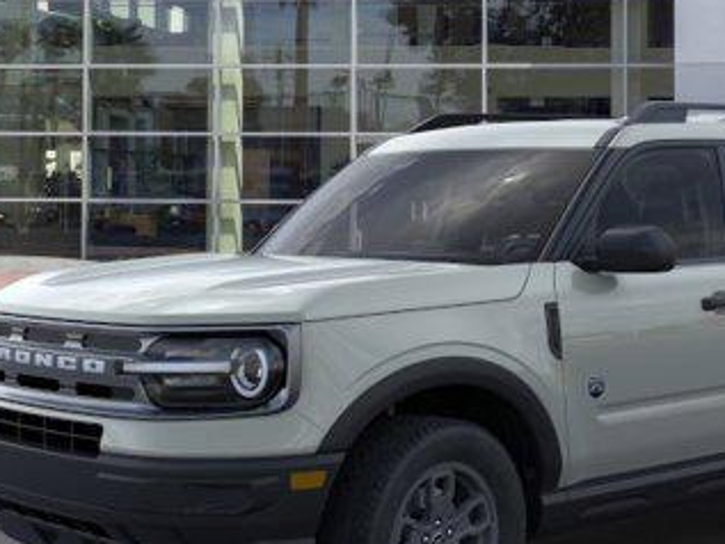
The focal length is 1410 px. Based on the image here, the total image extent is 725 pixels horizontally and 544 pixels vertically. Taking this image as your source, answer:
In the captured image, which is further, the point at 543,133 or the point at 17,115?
the point at 17,115

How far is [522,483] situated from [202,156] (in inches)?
835

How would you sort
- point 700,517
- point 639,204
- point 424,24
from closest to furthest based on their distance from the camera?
point 639,204 → point 700,517 → point 424,24

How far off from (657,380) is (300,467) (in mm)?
1572

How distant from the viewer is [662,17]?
24324 millimetres

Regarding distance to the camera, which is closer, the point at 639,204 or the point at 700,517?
the point at 639,204

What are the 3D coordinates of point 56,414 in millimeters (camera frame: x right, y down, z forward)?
(-975, 454, 4659)

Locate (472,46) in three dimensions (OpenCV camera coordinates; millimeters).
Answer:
(1938, -3995, 24811)

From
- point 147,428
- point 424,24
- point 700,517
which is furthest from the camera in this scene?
point 424,24

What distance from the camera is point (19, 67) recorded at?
26449 millimetres

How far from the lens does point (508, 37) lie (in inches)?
975

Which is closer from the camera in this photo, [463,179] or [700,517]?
[463,179]

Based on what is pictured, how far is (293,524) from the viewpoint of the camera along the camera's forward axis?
433 cm

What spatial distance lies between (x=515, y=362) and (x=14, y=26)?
914 inches

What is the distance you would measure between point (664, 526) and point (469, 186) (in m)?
2.12

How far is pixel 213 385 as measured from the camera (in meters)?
4.35

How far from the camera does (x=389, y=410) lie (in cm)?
465

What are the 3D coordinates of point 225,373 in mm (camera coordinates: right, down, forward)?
(-410, 305, 4333)

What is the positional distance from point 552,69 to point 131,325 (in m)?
20.9

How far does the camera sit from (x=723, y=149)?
579cm

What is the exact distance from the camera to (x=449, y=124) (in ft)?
20.9

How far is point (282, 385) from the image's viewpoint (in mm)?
4358

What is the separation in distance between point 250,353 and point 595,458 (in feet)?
4.68
